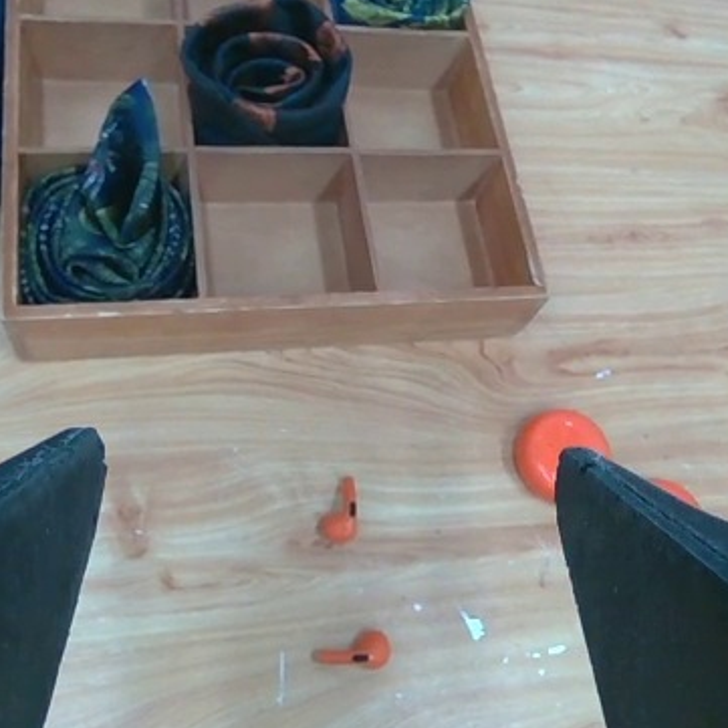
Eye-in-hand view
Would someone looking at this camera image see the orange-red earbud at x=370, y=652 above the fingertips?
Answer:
no
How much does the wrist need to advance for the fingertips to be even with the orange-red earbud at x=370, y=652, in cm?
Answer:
4.3 centimeters
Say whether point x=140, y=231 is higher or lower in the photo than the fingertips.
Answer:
higher
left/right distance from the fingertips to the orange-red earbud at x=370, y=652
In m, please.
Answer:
0.019 meters right
